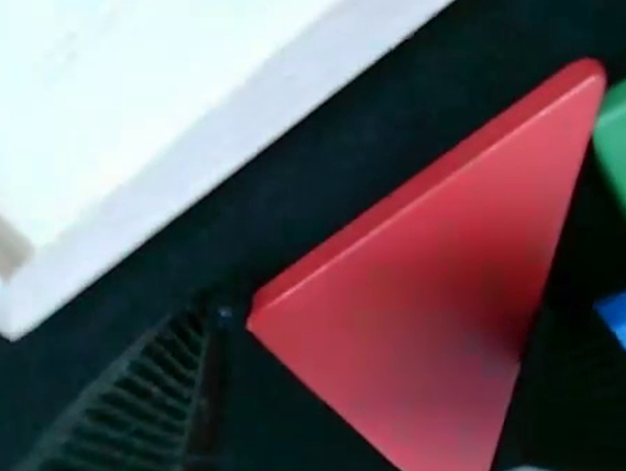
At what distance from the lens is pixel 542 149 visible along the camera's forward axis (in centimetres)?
10.8

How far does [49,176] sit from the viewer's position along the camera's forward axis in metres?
0.123

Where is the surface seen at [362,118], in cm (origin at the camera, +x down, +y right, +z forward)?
(-2.1, 0.9, 11.4)

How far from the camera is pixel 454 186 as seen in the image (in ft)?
0.369

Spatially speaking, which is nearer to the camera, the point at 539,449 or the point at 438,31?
the point at 539,449

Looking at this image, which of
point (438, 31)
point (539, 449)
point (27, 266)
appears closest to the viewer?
point (539, 449)

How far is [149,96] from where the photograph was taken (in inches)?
4.50

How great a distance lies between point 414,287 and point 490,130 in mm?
33

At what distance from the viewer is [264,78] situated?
0.359ft

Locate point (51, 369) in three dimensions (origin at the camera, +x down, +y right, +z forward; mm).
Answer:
(30, -59, 145)

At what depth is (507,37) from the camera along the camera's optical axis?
4.19 inches

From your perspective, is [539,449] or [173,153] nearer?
[539,449]

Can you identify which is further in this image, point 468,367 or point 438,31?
point 468,367

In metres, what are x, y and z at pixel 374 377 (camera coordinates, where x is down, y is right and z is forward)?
(0.030, 0.013, 0.135)

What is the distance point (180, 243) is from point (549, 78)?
76 millimetres

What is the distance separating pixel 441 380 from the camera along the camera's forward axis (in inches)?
5.33

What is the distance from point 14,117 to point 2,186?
15 millimetres

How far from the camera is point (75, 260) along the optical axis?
12.7cm

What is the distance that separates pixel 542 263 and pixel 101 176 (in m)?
0.085

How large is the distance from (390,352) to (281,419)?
0.035 m

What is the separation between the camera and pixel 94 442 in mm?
88

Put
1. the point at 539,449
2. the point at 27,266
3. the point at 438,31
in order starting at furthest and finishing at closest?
the point at 27,266 → the point at 438,31 → the point at 539,449

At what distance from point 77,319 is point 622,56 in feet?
0.388
